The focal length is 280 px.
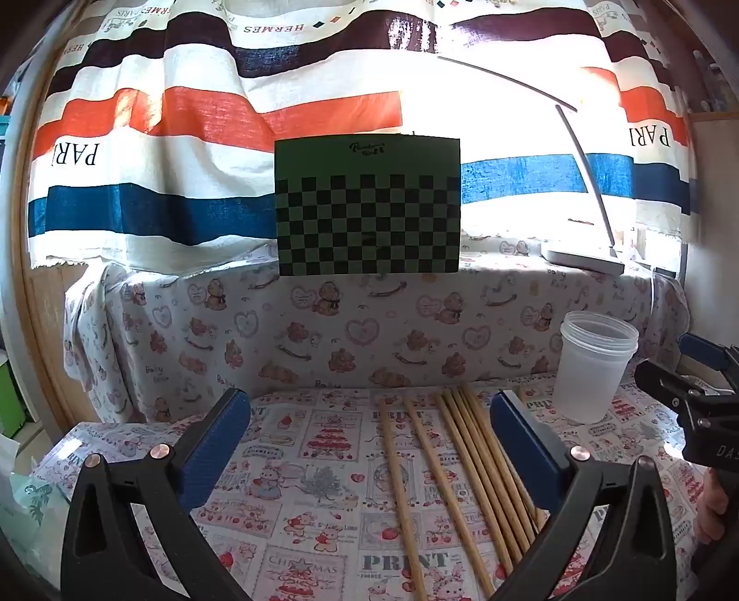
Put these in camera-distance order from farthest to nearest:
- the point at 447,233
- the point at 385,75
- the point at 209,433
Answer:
the point at 385,75 → the point at 447,233 → the point at 209,433

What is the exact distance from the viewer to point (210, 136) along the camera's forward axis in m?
0.248

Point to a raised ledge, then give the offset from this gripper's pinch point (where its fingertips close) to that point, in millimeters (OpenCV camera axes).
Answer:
[369, 323], offset (2, -19, 172)

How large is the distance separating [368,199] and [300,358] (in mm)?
188

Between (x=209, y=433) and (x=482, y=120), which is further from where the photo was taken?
(x=482, y=120)

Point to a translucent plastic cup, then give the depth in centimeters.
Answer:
[593,367], 20.8 centimeters

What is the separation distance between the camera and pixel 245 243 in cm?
33.1

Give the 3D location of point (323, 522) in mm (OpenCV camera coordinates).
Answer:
(-31, 151, 157)

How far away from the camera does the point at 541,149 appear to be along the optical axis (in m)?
0.331

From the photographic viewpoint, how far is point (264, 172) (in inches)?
11.88

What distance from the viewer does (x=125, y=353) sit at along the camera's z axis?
0.297 meters

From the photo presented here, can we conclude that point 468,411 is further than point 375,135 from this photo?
Yes

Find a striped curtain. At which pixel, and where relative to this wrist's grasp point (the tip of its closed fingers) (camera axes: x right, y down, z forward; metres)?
[184, 138], offset (-0.205, -0.226, 0.095)

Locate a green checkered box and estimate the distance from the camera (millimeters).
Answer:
(366,205), 243 millimeters

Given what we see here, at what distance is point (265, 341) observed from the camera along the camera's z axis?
303mm

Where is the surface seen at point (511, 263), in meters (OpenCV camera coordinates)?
(0.178, -0.056, 0.316)

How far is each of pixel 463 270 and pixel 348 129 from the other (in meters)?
0.235

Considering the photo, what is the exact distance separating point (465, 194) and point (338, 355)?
0.945ft

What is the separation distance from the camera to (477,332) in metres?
0.311

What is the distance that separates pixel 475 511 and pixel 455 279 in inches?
8.76

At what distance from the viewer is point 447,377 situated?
12.99 inches

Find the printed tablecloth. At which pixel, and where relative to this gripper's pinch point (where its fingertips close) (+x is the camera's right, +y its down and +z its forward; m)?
(295, 462), offset (-0.062, 0.099, 0.084)
